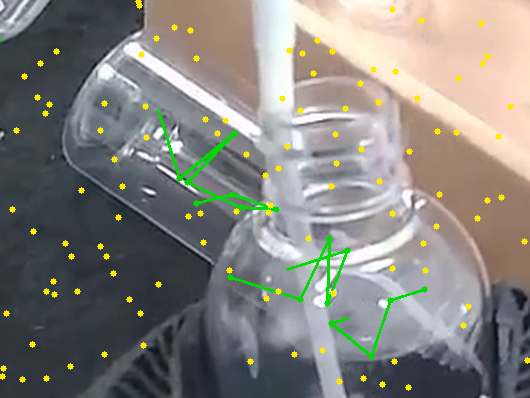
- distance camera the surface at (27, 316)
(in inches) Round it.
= 8
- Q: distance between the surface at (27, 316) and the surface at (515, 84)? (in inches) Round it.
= 7
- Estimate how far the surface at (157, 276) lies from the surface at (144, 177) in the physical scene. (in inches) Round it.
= 1
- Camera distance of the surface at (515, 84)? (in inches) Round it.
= 10
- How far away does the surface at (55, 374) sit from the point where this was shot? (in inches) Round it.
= 7
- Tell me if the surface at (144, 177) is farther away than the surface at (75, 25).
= No.
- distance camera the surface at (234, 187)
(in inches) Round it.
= 8
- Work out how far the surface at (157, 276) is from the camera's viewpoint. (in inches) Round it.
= 8
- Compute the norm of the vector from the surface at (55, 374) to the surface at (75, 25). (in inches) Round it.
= 4
